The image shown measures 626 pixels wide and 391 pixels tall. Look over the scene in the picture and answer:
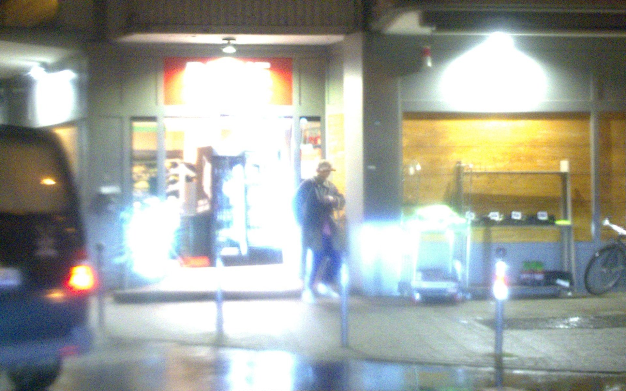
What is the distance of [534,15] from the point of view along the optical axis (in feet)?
42.8

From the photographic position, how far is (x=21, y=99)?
18.8 metres

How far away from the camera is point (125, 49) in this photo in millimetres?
15402

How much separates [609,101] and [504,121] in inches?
57.6

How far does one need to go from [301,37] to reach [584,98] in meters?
3.89

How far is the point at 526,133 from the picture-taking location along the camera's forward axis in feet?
48.8

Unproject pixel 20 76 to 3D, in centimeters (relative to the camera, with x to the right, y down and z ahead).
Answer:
(-486, -190, 1865)

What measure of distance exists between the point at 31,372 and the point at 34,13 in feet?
33.8

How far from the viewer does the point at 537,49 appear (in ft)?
48.9

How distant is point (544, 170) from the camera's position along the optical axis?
49.0 feet

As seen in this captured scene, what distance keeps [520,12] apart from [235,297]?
5012mm

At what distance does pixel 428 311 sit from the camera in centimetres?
1425

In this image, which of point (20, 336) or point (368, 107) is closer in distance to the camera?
point (20, 336)

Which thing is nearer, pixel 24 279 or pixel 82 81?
pixel 24 279

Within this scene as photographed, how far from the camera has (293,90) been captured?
1566 cm

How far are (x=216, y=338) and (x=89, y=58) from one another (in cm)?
579

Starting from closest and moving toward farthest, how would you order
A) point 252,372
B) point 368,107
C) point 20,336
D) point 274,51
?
point 20,336 < point 368,107 < point 274,51 < point 252,372

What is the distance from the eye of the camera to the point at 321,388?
13.8 metres

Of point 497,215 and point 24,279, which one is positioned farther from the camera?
point 497,215

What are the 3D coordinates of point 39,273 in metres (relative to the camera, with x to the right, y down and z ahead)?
(-1.73, 0.52, 7.14)

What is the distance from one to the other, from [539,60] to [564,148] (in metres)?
1.21

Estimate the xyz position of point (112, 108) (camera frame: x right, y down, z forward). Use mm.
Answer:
(-2736, -1145, 15431)

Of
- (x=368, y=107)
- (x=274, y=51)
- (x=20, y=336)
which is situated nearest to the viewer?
(x=20, y=336)
